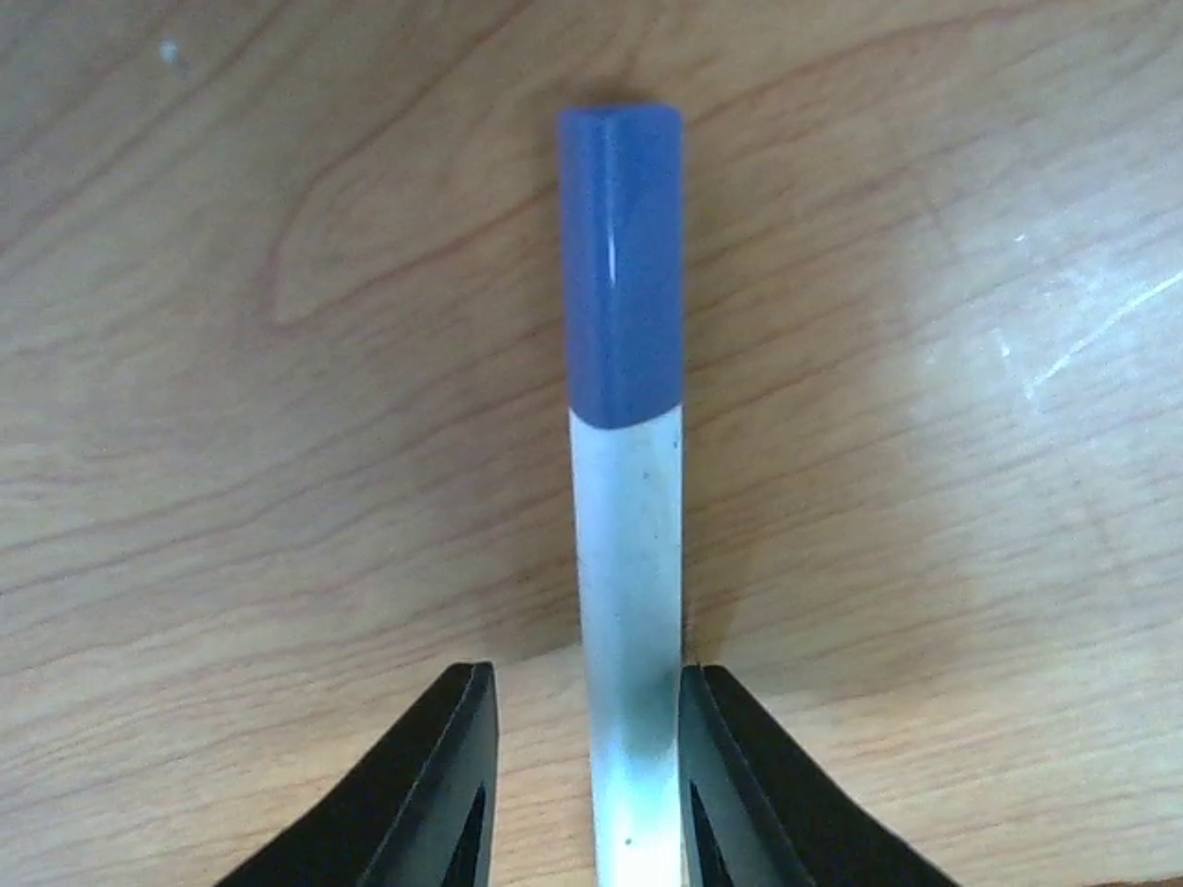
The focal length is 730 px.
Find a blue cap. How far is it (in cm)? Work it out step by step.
Location: (618, 148)
Endpoints: (620, 106), (623, 426)
Apparent size = sqrt((623 - 620)**2 + (426 - 106)**2) = 320 px
True size ~ 3.1 cm
Distance = focal length * true size / apparent size = 730 * 3.1 / 320 = 7.1 cm
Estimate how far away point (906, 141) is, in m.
0.070
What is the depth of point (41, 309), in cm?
9.4
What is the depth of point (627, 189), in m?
0.067
